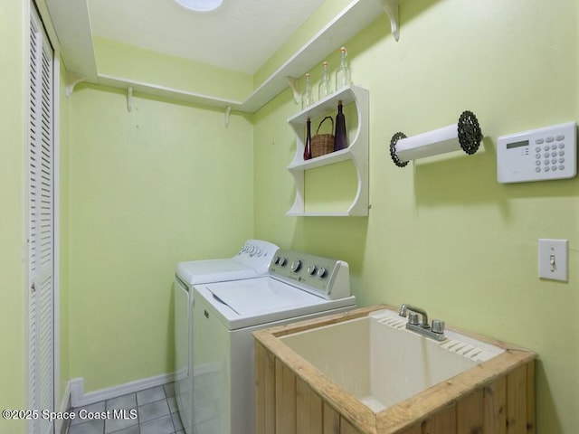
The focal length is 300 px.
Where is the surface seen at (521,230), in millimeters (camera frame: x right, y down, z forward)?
(734, 41, 938)

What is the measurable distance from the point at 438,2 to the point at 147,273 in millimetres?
2390

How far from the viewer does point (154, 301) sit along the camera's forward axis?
2299mm

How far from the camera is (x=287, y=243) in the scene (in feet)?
7.22

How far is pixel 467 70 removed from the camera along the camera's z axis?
1.09 m

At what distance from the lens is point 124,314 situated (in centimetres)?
221

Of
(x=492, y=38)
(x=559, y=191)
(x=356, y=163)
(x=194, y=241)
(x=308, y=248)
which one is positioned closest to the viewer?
(x=559, y=191)

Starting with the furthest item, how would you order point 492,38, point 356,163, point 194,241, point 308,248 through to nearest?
1. point 194,241
2. point 308,248
3. point 356,163
4. point 492,38

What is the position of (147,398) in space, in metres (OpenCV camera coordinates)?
(-1.02, 1.31, 2.14)

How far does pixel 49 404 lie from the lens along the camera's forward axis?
153 cm

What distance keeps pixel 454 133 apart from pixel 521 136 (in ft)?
0.61

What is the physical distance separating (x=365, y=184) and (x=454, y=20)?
73cm

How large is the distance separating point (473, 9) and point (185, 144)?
6.66 ft

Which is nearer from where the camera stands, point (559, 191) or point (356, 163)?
point (559, 191)

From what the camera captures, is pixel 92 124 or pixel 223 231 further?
pixel 223 231

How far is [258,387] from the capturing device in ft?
3.47

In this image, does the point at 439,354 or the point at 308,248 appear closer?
the point at 439,354

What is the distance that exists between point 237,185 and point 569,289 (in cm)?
225

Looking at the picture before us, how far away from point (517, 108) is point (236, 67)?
7.09 feet

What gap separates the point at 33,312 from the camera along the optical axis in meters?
1.25

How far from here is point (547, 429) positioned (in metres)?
0.88

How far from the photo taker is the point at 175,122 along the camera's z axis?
238cm

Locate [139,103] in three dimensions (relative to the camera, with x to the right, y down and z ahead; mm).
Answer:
(-1137, -862, 2252)
